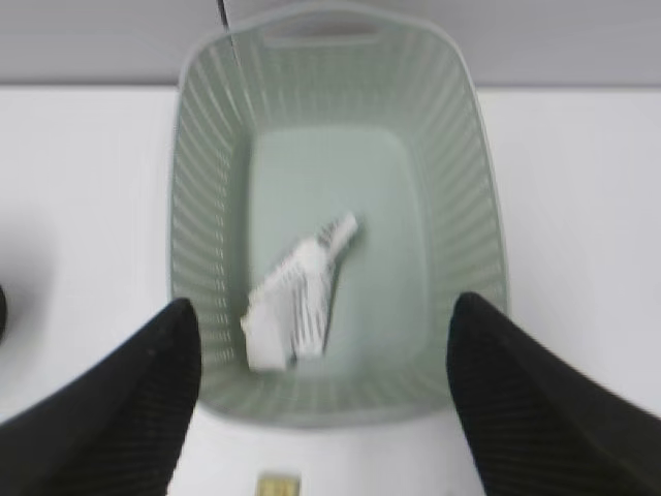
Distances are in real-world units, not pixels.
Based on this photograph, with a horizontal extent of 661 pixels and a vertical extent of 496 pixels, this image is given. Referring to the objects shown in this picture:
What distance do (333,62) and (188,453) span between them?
22.9 centimetres

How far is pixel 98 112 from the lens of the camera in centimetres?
34.3

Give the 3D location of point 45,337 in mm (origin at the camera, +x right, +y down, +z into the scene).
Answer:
(-164, 62, 292)

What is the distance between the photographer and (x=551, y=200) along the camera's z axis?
32.7 cm

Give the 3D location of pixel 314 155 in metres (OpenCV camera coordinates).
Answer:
(-0.012, -0.048, 0.334)

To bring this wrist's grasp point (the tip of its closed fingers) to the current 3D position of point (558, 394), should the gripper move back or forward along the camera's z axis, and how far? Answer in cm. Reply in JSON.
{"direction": "back", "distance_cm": 4.3}

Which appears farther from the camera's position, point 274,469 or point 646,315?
point 646,315

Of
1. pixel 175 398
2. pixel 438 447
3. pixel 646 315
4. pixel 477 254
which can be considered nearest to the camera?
pixel 175 398

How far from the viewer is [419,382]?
26.8cm

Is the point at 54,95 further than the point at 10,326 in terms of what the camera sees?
Yes

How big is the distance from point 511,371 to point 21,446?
7.4 cm

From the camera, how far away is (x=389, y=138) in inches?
13.15

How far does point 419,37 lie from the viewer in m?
0.252

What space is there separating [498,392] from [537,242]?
0.247 m

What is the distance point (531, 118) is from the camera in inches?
13.60

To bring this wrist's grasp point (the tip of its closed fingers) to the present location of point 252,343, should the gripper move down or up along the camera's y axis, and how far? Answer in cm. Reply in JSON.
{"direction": "down", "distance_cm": 4.0}

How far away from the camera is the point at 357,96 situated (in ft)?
1.016

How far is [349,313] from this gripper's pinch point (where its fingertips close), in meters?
0.188

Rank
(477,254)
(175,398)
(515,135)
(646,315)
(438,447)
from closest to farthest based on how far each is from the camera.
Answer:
(175,398), (477,254), (438,447), (646,315), (515,135)

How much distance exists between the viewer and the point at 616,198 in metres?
0.328

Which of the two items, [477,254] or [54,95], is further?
[54,95]

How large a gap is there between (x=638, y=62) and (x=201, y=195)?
11.37 inches

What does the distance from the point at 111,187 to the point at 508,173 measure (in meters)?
0.255

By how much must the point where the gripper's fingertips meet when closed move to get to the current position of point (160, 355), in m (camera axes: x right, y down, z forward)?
(-0.030, -0.002, -0.027)

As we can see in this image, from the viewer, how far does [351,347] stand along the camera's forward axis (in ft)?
0.988

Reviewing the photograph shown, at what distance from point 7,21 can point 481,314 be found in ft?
1.039

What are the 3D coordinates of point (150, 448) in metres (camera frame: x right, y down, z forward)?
(-0.032, 0.039, 0.090)
